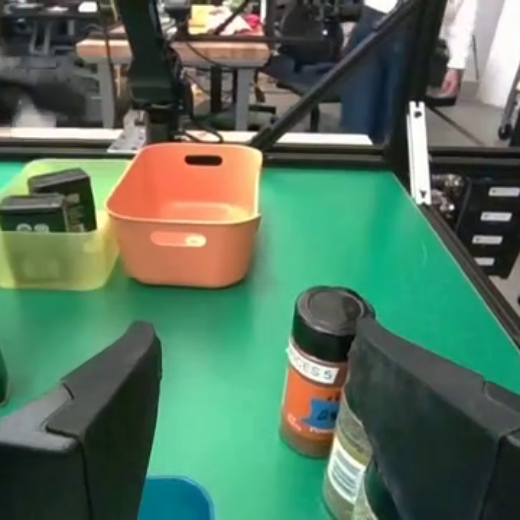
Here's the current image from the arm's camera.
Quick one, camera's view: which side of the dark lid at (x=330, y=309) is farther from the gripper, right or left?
Right
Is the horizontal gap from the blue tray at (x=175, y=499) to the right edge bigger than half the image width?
Yes
